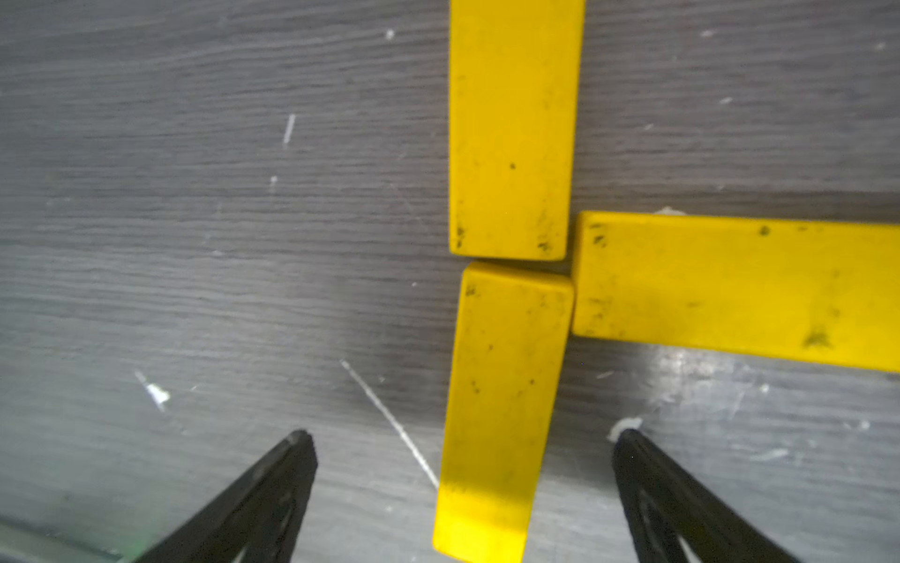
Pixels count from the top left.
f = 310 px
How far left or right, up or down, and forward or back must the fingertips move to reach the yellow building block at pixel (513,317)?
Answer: Right: 1.5 cm, up: 4.2 cm, forward: 0.5 cm.
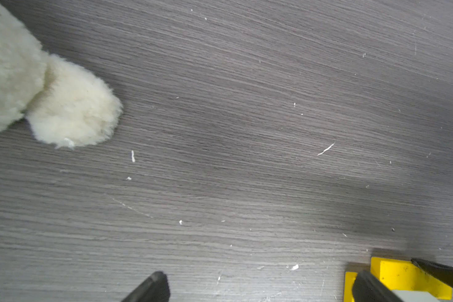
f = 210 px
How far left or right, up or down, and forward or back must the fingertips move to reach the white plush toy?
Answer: Left: 14.6 cm, up: 7.5 cm, forward: 7.1 cm.
